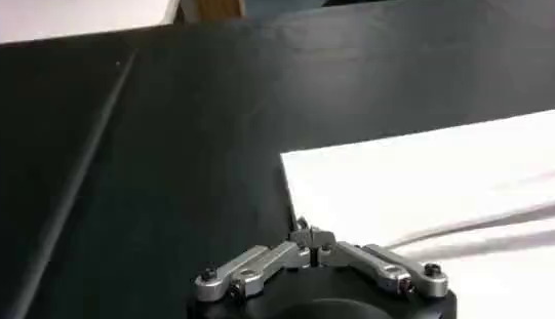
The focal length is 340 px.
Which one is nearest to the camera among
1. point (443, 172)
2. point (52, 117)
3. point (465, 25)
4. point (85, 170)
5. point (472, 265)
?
point (472, 265)

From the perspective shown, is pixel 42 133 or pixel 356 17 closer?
pixel 42 133

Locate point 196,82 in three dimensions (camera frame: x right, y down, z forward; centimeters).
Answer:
(-10.1, -9.7, 43.1)

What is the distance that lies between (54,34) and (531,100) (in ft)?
2.364

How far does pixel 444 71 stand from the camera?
400 mm

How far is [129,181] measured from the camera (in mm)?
319

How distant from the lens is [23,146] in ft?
1.213

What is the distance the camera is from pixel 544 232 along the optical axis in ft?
0.730

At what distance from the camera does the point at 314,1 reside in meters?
2.777

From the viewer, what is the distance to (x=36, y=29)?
0.625m

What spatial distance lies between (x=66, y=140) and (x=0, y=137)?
7.8 cm

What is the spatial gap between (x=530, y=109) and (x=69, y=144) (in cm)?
48.5

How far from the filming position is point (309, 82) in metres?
0.410

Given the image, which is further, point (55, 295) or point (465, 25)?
point (465, 25)

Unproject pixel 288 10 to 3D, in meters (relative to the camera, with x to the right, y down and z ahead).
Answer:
(0.096, -1.193, 2.692)

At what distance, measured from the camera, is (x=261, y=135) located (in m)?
0.348

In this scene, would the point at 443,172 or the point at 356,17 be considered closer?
the point at 443,172

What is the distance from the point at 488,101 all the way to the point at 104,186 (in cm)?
39.9

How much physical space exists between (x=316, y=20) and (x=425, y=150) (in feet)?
1.078

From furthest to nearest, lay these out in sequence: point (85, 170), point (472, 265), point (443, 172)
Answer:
point (85, 170) > point (443, 172) > point (472, 265)

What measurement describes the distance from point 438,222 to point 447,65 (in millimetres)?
258

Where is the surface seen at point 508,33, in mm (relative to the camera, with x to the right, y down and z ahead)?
(323, -176, 452)

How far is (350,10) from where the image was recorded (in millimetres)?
545
